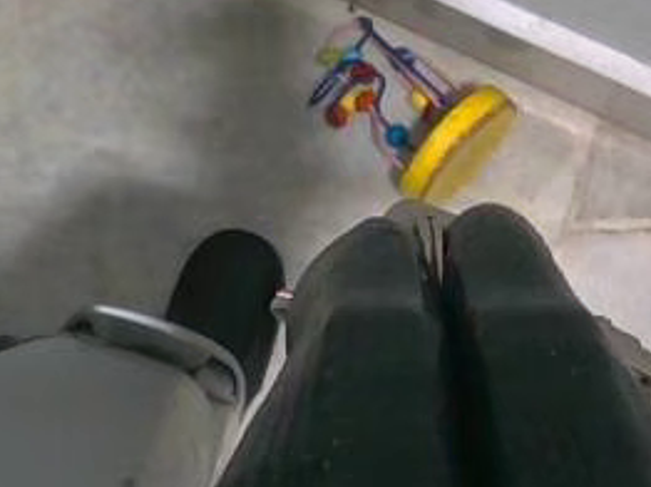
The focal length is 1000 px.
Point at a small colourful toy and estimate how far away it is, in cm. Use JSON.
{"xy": [408, 103], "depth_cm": 64.7}
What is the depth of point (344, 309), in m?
0.074
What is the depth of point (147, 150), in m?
0.657
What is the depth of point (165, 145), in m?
0.657
